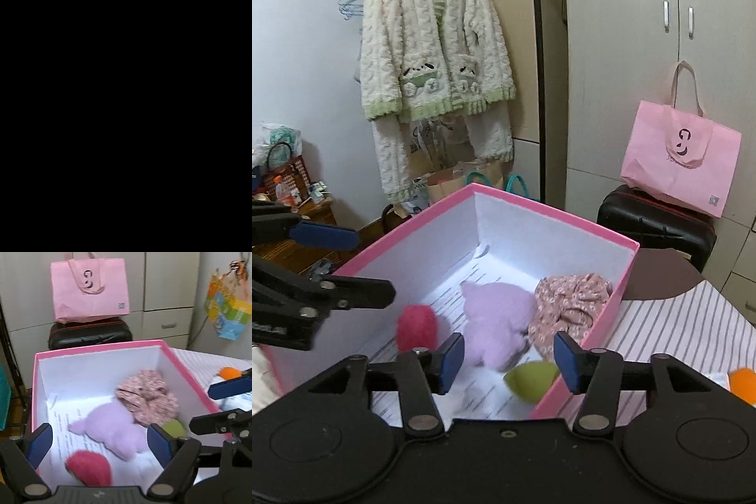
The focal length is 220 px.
The fuzzy red strawberry plush at (89, 470) lies at roughly 237 millimeters from the camera.
The range from the camera to the surface at (248, 295) is 767 millimeters.
The straight-line distance between the surface at (248, 295) and the surface at (187, 320) is 516 millimeters.
The z-distance from the camera to the surface at (85, 331) is 860 millimeters.
Looking through the camera, the surface at (187, 320) is about 1262 millimeters away.
The front-to-back separation from the surface at (164, 360) back to the surface at (30, 274) is 436 millimeters.
The depth of the surface at (142, 309) is 1097 millimeters.
The distance between the camera and the surface at (76, 399) comes out to 366 millimeters.
